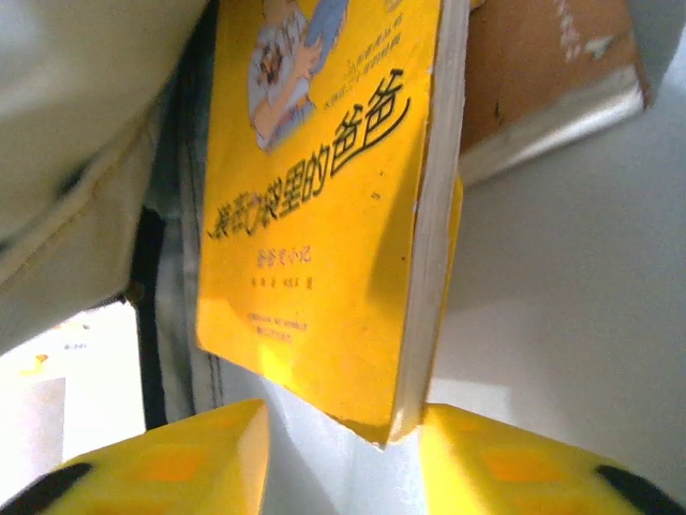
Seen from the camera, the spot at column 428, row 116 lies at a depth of 9 cm.
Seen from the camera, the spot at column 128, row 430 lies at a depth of 39 cm.
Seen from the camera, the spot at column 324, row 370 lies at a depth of 11 cm.
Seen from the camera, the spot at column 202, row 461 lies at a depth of 7 cm.
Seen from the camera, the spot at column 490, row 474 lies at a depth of 6 cm.
